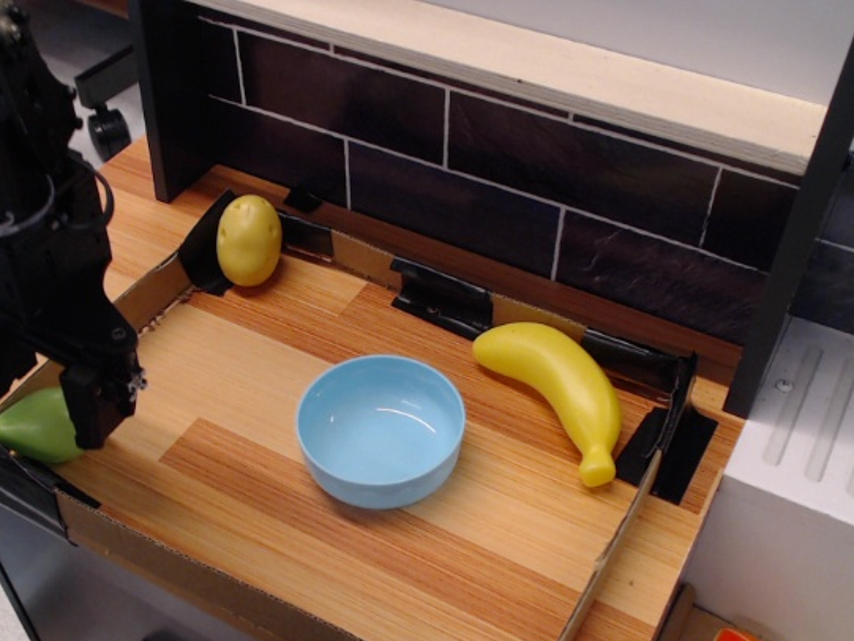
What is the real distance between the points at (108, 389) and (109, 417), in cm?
3.1
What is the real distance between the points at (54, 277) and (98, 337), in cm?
2.7
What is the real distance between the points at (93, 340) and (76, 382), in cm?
2.0
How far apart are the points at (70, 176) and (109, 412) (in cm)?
10.1
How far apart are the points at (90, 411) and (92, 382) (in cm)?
1.6
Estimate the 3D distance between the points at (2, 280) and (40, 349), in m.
0.044
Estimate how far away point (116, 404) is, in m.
0.398
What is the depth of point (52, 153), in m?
0.316
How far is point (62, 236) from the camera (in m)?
0.346
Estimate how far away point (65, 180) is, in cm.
34.1
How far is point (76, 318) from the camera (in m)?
0.358
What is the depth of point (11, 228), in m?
0.321
